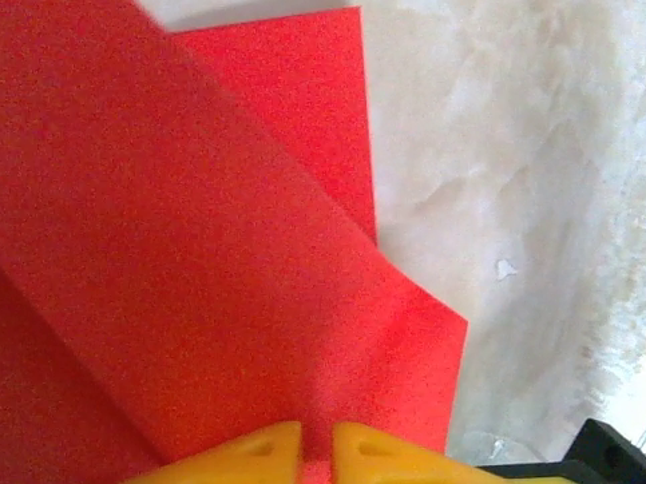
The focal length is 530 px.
Between the spot at pixel (432, 182) and the spot at pixel (216, 171), the one closer to the camera is the spot at pixel (216, 171).
The camera's distance to the spot at pixel (281, 186) comes out to 3.2 inches.
The spot at pixel (296, 210) lies at roughly 3.3 inches from the camera.
The spot at pixel (565, 210) is at a depth of 7.4 inches.
The range from the camera to the spot at pixel (234, 223) is 3.0 inches.
The spot at pixel (234, 141) has a depth from the camera of 2.9 inches.
